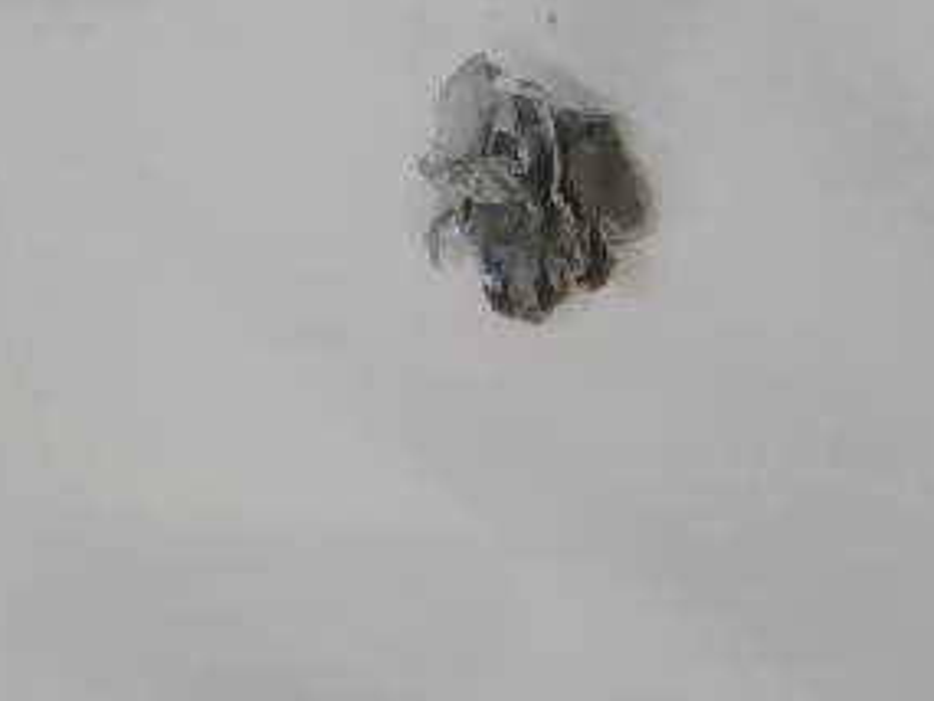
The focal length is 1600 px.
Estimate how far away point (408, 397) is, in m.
0.285
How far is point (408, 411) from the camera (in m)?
0.285
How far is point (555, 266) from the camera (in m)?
0.262
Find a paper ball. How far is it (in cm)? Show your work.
Pixel: (525, 185)
Opposite edges: (472, 255), (586, 99)
Span in the image = √((586 - 472)² + (255 - 99)²) = 193 px
Physical span ≈ 3.2 cm
Distance = focal length · physical span / span in the image = 1600 · 3.2 / 193 = 26.5 cm
